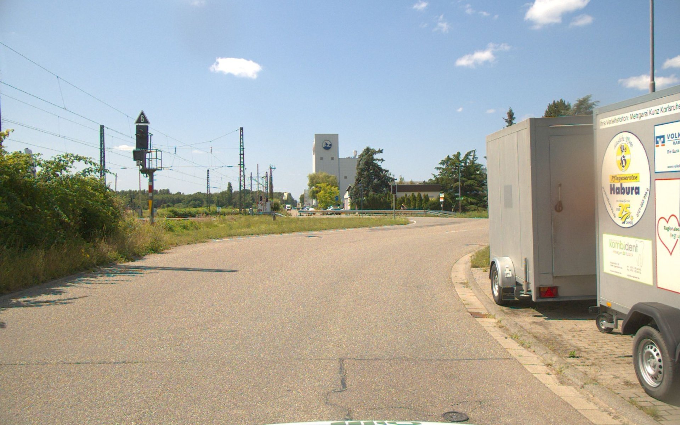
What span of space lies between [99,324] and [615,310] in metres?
6.00

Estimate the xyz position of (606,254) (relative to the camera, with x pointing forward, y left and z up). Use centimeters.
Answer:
(574, -262, -43)

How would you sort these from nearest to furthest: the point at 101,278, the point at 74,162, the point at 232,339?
the point at 232,339
the point at 101,278
the point at 74,162

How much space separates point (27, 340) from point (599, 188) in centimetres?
683

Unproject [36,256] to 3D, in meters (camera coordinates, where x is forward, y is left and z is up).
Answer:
(10.53, 5.69, -0.84)

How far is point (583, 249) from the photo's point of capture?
7.08 metres

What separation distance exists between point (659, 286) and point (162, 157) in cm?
3049

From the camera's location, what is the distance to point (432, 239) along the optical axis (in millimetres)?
23697

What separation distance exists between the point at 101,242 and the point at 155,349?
365 inches

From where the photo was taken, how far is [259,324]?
7.37m

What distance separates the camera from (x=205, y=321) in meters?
7.42

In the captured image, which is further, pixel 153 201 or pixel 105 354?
pixel 153 201

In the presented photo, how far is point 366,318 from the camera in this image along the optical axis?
7.77 metres

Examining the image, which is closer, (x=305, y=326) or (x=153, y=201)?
(x=305, y=326)

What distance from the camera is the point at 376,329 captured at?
7067 millimetres

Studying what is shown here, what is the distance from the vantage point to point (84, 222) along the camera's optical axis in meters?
15.0

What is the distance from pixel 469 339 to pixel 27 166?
9.30m

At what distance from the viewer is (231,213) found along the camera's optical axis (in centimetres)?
6997

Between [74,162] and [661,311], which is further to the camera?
[74,162]

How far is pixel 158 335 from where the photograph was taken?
21.3ft

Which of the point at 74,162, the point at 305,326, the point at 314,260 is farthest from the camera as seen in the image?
the point at 314,260

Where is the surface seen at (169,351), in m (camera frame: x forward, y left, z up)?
(5.85, 1.80, -1.39)

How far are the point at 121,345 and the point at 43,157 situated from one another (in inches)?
297
